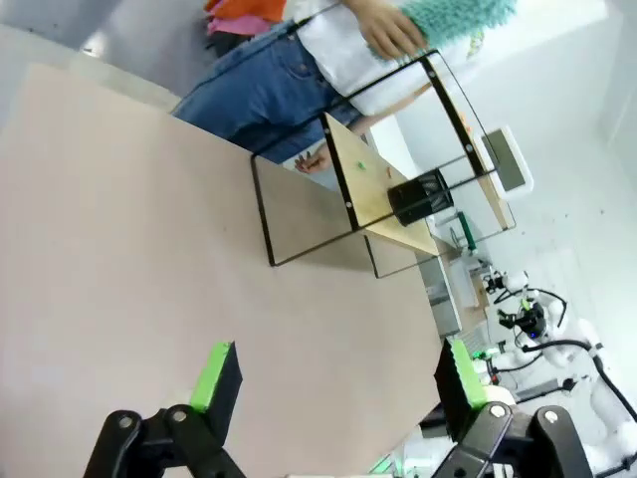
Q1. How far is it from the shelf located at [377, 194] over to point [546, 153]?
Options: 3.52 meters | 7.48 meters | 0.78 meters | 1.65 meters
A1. 3.52 meters

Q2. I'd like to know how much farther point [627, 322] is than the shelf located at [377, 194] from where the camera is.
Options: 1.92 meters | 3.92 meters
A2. 1.92 meters

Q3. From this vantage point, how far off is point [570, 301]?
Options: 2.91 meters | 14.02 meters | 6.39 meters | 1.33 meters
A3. 2.91 meters

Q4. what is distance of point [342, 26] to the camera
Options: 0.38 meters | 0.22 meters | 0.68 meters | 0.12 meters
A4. 0.68 meters

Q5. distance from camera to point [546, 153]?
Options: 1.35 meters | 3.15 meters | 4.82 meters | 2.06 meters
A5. 3.15 meters

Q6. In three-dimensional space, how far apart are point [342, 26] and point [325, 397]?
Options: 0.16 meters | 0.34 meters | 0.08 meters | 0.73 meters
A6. 0.73 meters

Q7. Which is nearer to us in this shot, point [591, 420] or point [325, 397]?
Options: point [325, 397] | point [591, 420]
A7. point [325, 397]

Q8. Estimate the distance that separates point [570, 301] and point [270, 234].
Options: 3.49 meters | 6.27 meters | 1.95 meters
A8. 3.49 meters

